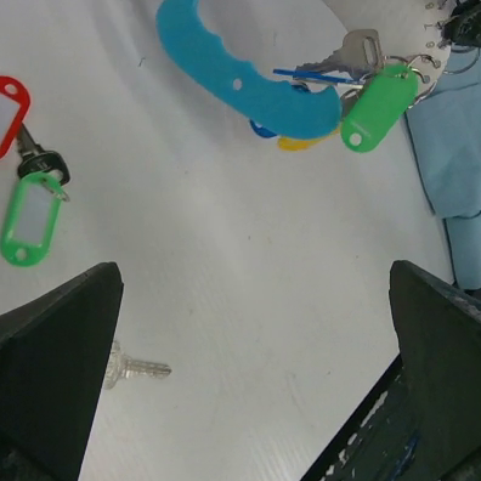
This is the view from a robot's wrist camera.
Operator: Want the black-headed key at 35,159 closer to the image centre? Push it from which side, right or left?
Robot: left
Operator: Looking at this photo, which side of the green-tagged key at 391,92 holds the red tag at 0,108, right or left?
Robot: left
Operator: Counting pixel columns from the left edge, does the green-tagged key at 391,92 come after the middle column?
Robot: yes
Operator: Scanning the photo bottom row first and moving up, which gets encountered later, the red tag at 0,108 or the green tagged key at 38,198?
Robot: the red tag
Operator: Does the green tagged key at 38,198 appear somewhere other than right of the photo's centre?
Robot: yes
